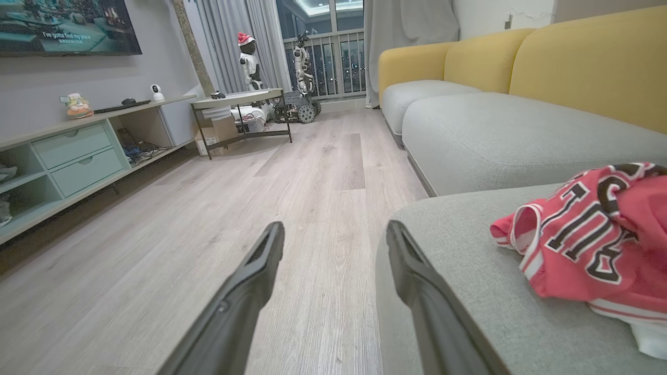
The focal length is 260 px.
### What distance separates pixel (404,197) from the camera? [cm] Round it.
Roughly 120 cm.

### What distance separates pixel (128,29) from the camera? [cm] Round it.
Roughly 194 cm.

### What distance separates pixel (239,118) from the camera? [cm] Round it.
Roughly 256 cm.

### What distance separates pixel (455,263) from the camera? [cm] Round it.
Roughly 32 cm.

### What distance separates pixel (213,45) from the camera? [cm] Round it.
Roughly 303 cm.

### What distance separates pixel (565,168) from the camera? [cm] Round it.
Roughly 57 cm.

